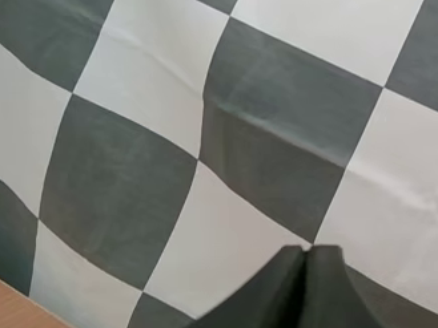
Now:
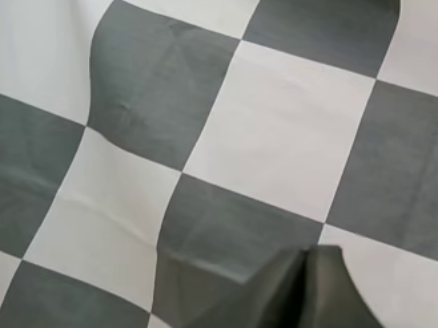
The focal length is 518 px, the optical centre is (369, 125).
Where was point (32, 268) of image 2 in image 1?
[83, 103]
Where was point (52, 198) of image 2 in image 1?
[98, 33]
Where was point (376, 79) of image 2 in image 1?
out of view
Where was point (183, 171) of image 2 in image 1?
[231, 15]
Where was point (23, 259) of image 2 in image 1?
[73, 93]
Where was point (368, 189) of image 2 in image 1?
[436, 53]
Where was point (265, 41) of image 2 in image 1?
out of view
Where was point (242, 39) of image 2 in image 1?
out of view
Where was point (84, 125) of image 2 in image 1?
out of view
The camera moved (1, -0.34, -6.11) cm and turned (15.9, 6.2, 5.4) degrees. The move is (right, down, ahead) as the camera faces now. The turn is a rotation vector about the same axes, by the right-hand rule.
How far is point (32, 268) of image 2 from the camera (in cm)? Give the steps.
Match in image 1: (83, 103)
Lens distortion: too large to triangulate
Estimated depth ≈ 54.0 cm
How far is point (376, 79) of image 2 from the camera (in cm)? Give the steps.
Match in image 1: out of view, so can't triangulate
Estimated depth ≈ 51.5 cm
